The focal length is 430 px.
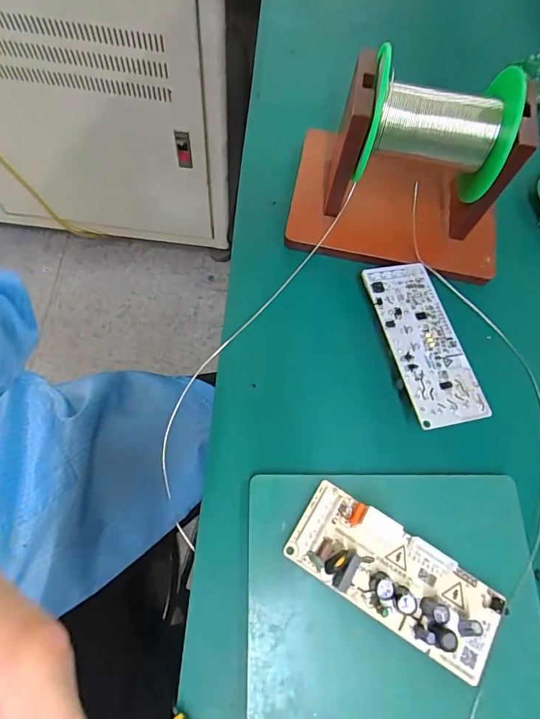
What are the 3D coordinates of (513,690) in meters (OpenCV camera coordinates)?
(0.113, 0.154, 0.208)

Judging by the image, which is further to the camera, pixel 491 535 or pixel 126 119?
pixel 126 119

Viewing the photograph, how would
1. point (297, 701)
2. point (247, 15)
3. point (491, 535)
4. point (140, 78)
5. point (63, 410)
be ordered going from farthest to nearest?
1. point (140, 78)
2. point (247, 15)
3. point (63, 410)
4. point (491, 535)
5. point (297, 701)

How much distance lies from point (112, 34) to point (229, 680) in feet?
2.439

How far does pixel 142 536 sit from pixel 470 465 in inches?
11.50

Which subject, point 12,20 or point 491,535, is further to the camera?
point 12,20

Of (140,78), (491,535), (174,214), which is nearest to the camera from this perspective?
(491,535)

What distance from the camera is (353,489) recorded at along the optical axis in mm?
236

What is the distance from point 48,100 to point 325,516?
0.802 meters

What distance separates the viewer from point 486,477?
0.793 feet

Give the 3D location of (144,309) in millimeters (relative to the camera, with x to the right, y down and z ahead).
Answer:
(-306, -122, 1055)

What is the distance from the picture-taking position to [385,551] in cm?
22.3

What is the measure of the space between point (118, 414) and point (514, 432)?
35.0 cm

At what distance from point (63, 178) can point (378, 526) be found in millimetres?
906

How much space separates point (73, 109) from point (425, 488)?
2.611 feet

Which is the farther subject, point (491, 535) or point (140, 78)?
point (140, 78)

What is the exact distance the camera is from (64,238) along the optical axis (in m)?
1.125

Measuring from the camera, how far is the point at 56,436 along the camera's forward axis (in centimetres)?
38.9

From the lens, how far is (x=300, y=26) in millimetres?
375

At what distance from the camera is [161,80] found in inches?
25.42

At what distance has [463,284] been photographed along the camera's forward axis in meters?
0.291

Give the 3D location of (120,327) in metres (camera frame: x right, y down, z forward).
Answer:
(-0.366, -0.079, 1.057)

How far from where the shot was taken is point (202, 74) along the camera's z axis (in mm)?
653
